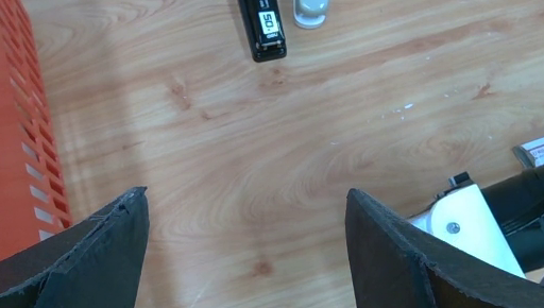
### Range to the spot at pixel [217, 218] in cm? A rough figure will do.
It's about 39 centimeters away.

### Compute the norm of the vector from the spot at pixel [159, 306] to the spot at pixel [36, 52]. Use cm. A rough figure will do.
roughly 26 centimeters

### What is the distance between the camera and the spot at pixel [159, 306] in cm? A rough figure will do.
37 centimeters from the camera.

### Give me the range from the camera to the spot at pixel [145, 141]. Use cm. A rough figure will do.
Roughly 40 centimeters from the viewpoint.

